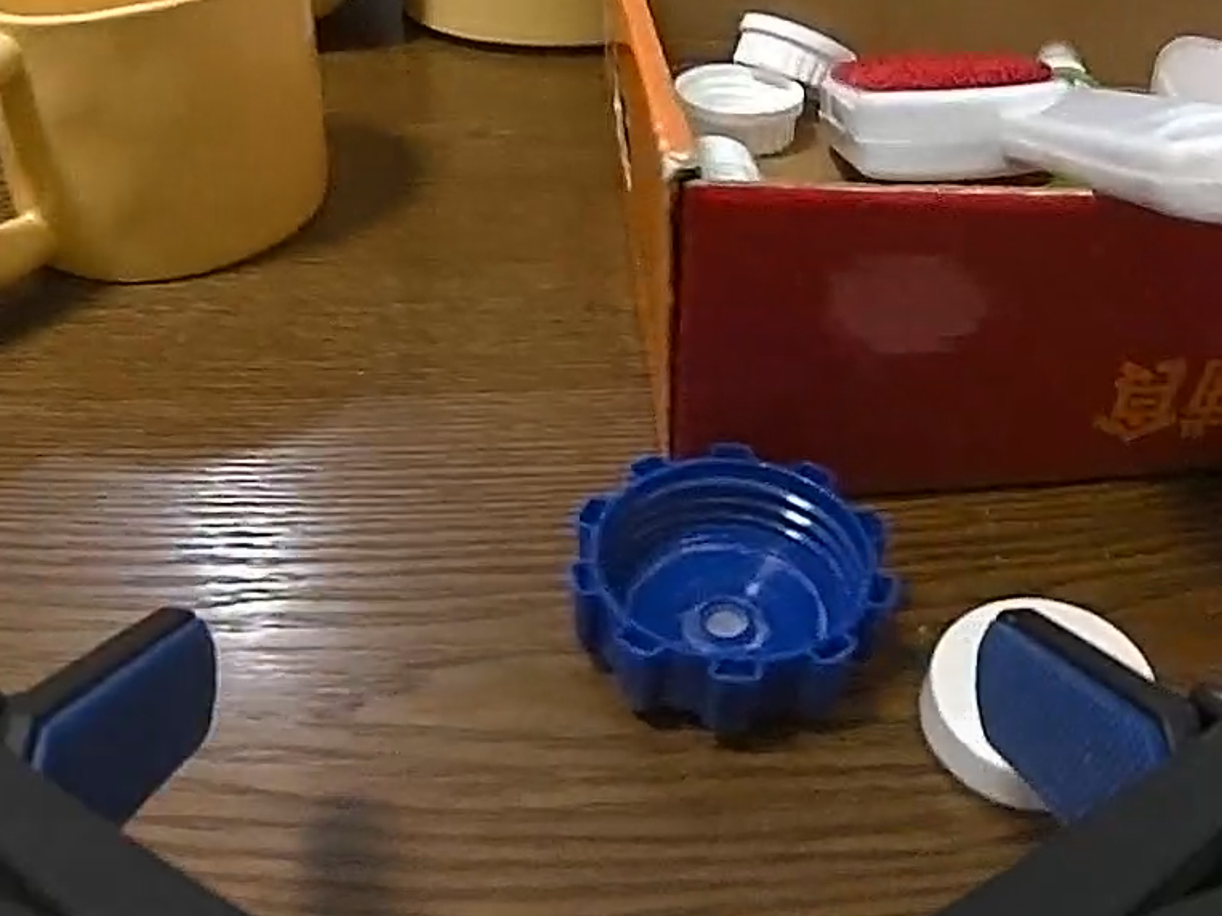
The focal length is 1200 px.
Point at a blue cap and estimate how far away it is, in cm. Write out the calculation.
Location: (734, 590)
Edges: (575, 617), (879, 560)
Size in the image = √((879 - 575)² + (617 - 560)²) = 309 px
Actual size ≈ 5.2 cm
Distance from the camera = focal length × actual size / size in the image = 1200 × 5.2 / 309 = 20.2 cm
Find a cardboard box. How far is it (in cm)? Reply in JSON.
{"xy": [904, 337], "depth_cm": 21.1}
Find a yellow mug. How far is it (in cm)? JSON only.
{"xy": [146, 69], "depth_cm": 27.6}
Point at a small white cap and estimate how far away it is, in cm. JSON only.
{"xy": [939, 692], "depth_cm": 18.3}
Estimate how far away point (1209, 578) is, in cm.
21.5
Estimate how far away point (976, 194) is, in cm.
19.5
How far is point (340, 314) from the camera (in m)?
0.30
